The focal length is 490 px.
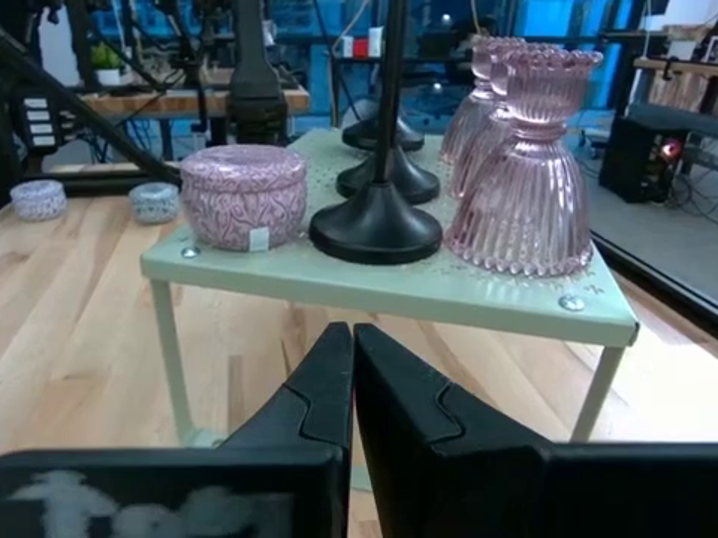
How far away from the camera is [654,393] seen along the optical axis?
36.6 cm

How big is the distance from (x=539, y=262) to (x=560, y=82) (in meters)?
0.075

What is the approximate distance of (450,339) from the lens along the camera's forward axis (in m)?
0.412

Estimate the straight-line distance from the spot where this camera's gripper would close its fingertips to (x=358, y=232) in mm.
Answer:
126

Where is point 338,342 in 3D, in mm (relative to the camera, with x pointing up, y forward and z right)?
(-14, 94, -4)

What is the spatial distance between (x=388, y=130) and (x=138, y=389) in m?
0.251

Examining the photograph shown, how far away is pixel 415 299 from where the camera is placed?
0.206m

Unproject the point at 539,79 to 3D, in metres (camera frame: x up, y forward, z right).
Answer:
(0.077, 0.206, 0.073)

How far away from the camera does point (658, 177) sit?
3.208 meters

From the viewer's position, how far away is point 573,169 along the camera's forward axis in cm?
22.8

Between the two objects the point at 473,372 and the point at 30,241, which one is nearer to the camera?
the point at 473,372

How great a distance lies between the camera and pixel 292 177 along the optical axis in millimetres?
226

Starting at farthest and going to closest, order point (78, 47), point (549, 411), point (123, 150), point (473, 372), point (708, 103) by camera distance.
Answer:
point (708, 103) > point (78, 47) > point (123, 150) > point (473, 372) > point (549, 411)

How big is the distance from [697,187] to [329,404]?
152.64 inches

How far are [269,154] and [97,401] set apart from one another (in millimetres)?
219

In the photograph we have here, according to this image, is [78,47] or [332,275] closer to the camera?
[332,275]

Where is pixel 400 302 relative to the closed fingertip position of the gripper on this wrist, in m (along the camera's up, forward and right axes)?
(0.004, 0.098, 0.016)

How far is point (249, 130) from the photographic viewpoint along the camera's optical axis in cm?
70.1

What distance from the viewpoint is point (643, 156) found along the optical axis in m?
3.156

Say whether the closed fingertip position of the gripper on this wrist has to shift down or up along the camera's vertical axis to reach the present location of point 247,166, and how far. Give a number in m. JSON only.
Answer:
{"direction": "up", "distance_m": 0.065}

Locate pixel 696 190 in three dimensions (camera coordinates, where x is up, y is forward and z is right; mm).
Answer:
(496, 3260, 2121)

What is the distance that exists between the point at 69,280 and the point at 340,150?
0.301 m

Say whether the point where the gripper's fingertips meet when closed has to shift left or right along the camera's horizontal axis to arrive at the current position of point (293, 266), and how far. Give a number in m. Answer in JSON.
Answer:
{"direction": "left", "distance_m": 0.031}

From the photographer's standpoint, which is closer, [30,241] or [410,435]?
[410,435]

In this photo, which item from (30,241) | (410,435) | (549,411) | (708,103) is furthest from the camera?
(708,103)

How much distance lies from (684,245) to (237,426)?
299.3cm

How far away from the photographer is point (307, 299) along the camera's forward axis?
0.215 metres
